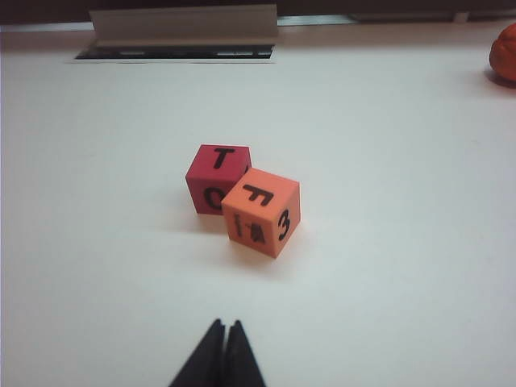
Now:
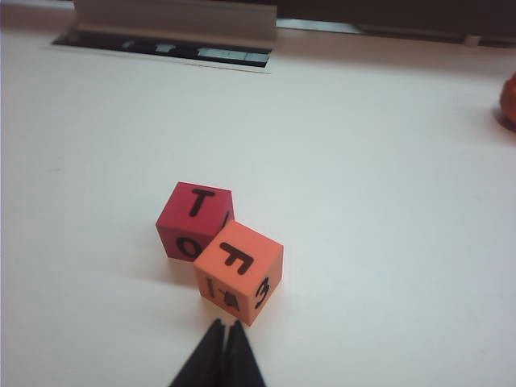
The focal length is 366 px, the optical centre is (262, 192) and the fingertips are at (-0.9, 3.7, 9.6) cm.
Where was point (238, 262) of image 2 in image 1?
[260, 198]
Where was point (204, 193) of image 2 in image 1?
[225, 151]
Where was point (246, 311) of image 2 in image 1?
[271, 241]
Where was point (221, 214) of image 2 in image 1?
[241, 166]
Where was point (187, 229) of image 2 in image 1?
[213, 178]
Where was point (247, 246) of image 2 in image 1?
[266, 185]
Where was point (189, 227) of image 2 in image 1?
[214, 177]
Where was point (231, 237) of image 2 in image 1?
[252, 180]
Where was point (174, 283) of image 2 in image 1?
[204, 232]
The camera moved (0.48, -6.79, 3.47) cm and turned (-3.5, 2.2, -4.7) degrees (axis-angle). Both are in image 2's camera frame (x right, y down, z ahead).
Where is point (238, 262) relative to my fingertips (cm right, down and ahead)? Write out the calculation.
In image 1: (260, 198)
Lens distortion: small
Without the rotation = (260, 198) rotated by (3.5, -2.2, 4.7) degrees = (246, 175)
Parallax in y = 175 − 262 = -87 px
Pixels from centre = 175 − 192 = -17 px
Depth = (focal length × move down − pixels from centre × move ahead) ÷ parallax = (366 × (-6.79) − (-17) × 3.47) ÷ (-87) = (-2485.14 − (-58.99)) ÷ (-87) = -2426.15 ÷ (-87) = 27.9 cm
Right of the camera = (x − centre x) × depth ÷ focal length = (238 − 262) × 27.9 ÷ 366 = -1.8 cm
Down from the camera = (y − centre y) × depth ÷ focal length = (262 − 192) × 27.9 ÷ 366 = 5.3 cm
From the fingertips = (right, down, depth) − fingertips = (-1.8, 5.3, 27.9) − (-0.9, 3.7, 9.6) = (-0.9, 1.6, 18.3) cm
Would the fingertips close on that exact spot? no
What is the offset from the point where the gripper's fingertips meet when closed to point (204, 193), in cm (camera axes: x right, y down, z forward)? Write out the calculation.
In image 1: (225, 151)
Lens distortion: small
Without the rotation = (225, 151) rotated by (3.5, -2.2, 4.7) degrees = (215, 124)
Parallax in y = 124 − 193 = -69 px
Pixels from centre = 124 − 192 = -68 px
Depth = (focal length × move down − pixels from centre × move ahead) ÷ parallax = (366 × (-6.79) − (-68) × 3.47) ÷ (-69) = (-2485.14 − (-235.96)) ÷ (-69) = -2249.18 ÷ (-69) = 32.6 cm
Right of the camera = (x − centre x) × depth ÷ focal length = (204 − 262) × 32.6 ÷ 366 = -5.2 cm
Down from the camera = (y − centre y) × depth ÷ focal length = (193 − 192) × 32.6 ÷ 366 = 0.1 cm
From the fingertips = (right, down, depth) − fingertips = (-5.2, 0.1, 32.6) − (-0.9, 3.7, 9.6) = (-4.3, -3.6, 23.0) cm
Would the fingertips close on that exact spot? no
